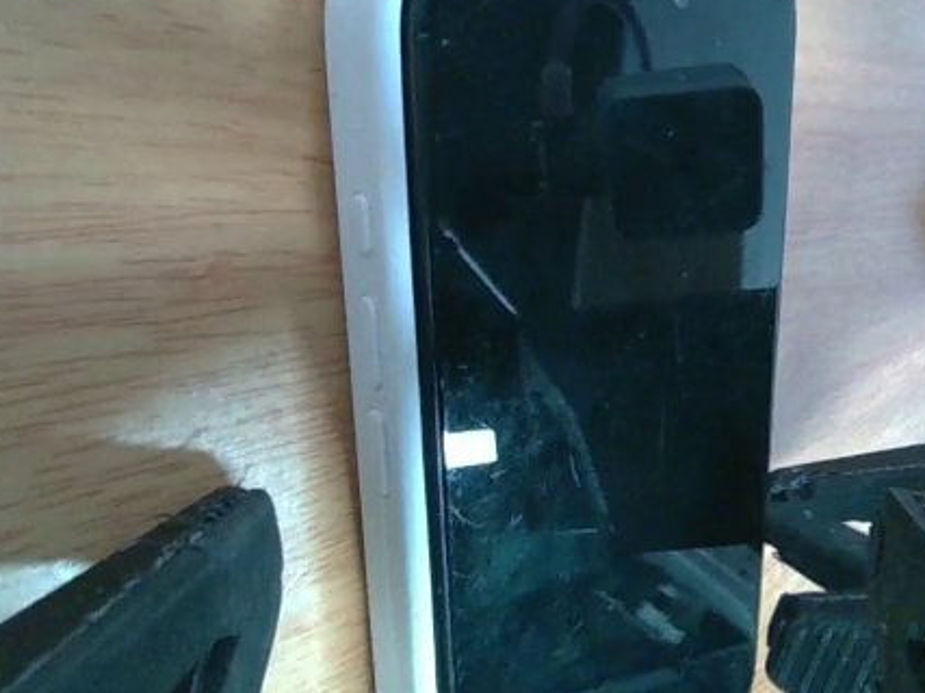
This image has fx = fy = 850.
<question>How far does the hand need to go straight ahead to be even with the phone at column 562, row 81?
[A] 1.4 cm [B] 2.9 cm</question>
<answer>B</answer>
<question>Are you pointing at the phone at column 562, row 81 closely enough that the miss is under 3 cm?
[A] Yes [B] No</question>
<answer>B</answer>
